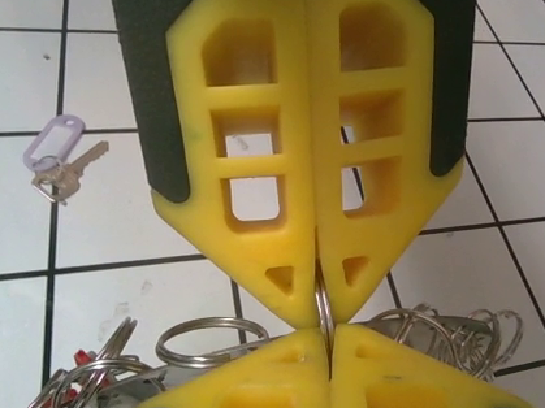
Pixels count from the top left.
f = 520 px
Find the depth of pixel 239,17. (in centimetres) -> 7.4
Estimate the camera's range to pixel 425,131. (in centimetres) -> 8.3
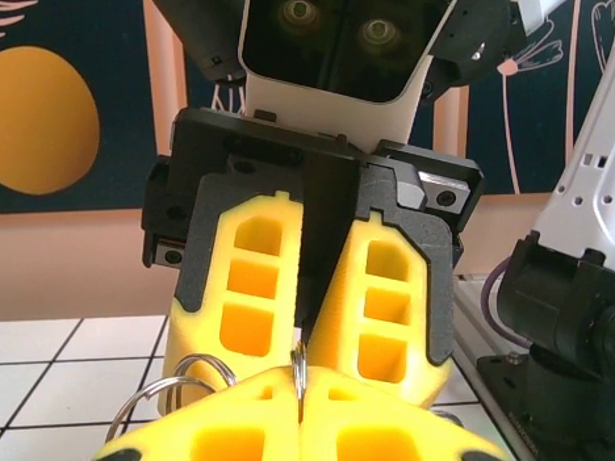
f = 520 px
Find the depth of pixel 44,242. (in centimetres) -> 66.5
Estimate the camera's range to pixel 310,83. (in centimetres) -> 12.7
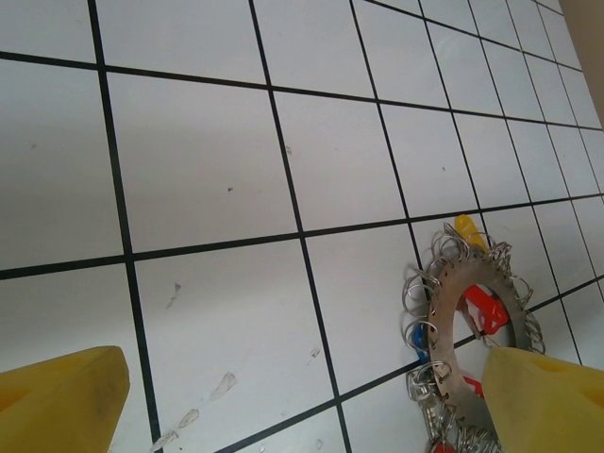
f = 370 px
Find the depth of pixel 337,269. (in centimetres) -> 24.0
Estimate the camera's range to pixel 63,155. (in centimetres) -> 17.2
